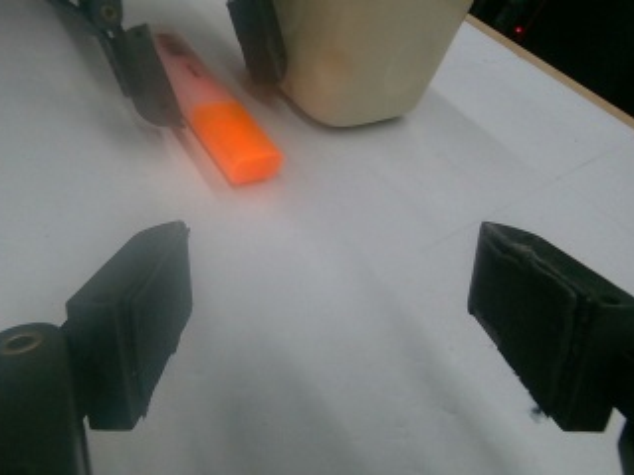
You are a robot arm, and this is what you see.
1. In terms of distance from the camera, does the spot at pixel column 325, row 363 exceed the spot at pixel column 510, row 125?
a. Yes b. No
b. No
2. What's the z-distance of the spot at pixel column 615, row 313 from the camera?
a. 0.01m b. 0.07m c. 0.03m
b. 0.07m
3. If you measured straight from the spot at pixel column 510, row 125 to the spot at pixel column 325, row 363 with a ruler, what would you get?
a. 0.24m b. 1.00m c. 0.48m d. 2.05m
a. 0.24m
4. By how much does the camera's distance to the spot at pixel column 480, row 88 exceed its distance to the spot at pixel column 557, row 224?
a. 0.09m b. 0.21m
a. 0.09m
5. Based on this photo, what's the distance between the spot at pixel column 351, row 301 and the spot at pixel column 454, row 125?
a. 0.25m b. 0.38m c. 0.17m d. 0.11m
c. 0.17m
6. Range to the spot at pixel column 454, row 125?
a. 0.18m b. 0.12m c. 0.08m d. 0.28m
d. 0.28m
